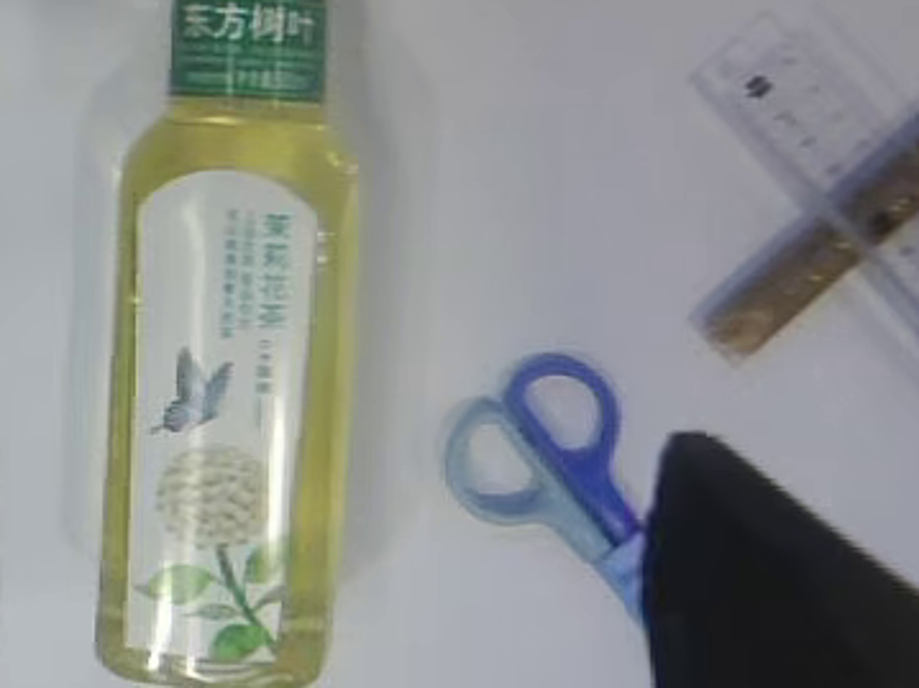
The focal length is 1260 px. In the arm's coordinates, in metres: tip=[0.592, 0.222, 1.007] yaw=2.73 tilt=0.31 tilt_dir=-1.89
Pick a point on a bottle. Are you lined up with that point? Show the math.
Bottle: at (229, 290)
Spot straight below the gripper: (334, 276)
Gap right in the image ≈ -0.025 m
Gap up in the image ≈ -0.002 m
Image right, in the arm's axes = (cos(yaw), sin(yaw)) = (cos(2.73), sin(2.73)) = (-0.916, 0.400)
Image up, in the arm's axes = (-sin(yaw), cos(yaw)) = (-0.400, -0.916)
Move = gap right × image right + gap up × image up = -0.025 × (-0.916, 0.400) + (-0.002) × (-0.400, -0.916) = (0.024, -0.008) m
New position = tip + move = (0.592, 0.222) + (0.024, -0.008) = (0.616, 0.214) m
Length of the move = √(0.024² + (-0.008)²) = 0.025 m
Lined up (within 0.02 m)? 0.025 ≥ 0.02, so no
